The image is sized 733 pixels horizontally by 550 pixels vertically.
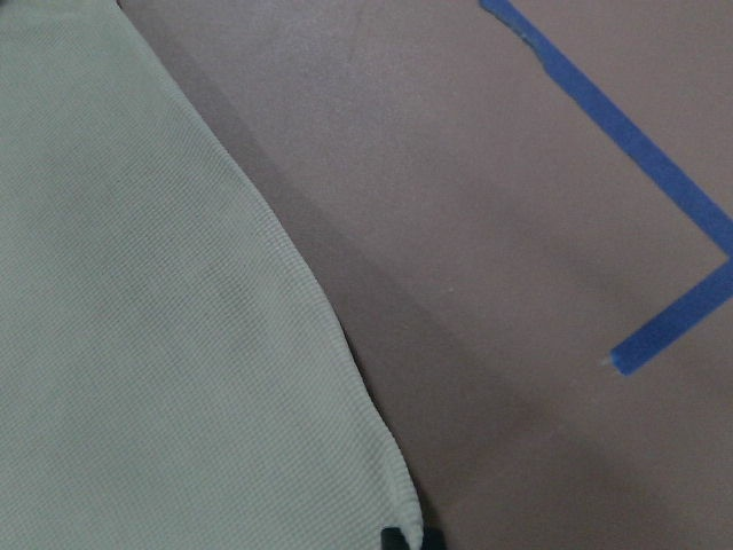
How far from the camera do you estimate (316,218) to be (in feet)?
0.700

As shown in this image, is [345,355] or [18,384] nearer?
[345,355]

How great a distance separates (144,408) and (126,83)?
0.481ft

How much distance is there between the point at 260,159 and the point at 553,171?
0.118m

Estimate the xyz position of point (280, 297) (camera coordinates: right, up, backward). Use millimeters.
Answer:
(-34, -9, -205)

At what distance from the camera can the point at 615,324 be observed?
0.608ft

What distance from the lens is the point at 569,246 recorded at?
0.194 meters

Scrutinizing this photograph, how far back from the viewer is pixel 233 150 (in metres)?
0.226

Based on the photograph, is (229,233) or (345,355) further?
(229,233)

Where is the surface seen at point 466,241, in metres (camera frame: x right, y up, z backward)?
(0.037, 0.012, -0.201)

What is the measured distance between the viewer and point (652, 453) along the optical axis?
6.91 inches

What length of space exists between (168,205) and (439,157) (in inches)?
4.55

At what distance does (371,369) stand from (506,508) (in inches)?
2.59

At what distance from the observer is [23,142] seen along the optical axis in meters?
0.246

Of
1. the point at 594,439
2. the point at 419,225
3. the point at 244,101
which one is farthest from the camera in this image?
the point at 244,101

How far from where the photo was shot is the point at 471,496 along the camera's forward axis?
18.3 centimetres

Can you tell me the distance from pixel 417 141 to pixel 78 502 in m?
0.193

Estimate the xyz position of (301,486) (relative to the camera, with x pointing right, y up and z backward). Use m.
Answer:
(-0.023, -0.074, -0.185)

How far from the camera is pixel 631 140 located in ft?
0.648

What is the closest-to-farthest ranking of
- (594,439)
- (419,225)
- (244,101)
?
(594,439)
(419,225)
(244,101)

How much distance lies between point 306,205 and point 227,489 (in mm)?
111

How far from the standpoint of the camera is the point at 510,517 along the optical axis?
7.06 inches

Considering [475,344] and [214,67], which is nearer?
[475,344]
